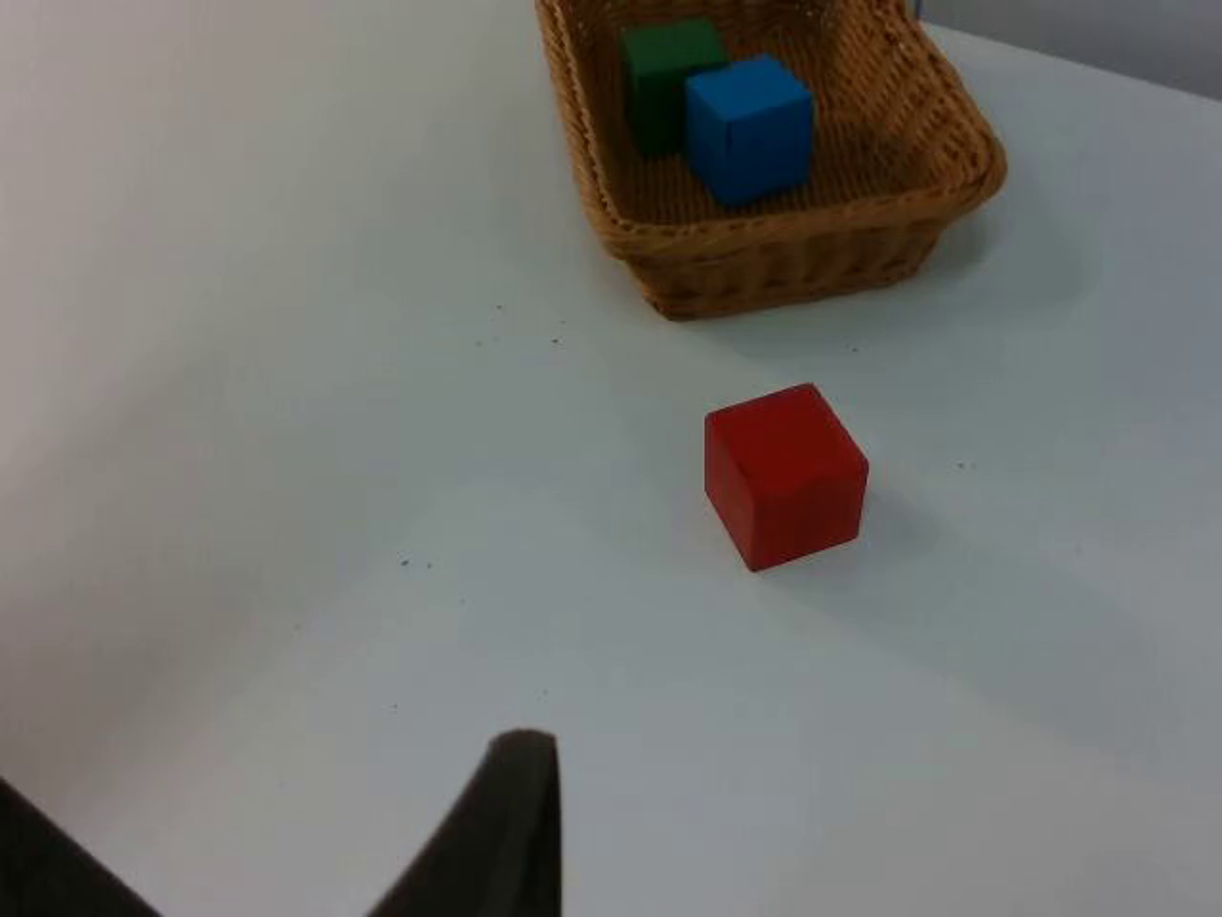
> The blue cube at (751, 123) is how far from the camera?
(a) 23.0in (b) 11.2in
(a) 23.0in
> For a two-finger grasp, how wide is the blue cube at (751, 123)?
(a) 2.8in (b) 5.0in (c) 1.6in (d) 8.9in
(a) 2.8in
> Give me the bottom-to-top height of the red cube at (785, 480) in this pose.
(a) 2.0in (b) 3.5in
(a) 2.0in
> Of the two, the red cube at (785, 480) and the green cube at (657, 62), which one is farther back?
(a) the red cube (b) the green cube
(b) the green cube
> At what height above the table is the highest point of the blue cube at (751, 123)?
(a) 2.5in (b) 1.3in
(a) 2.5in
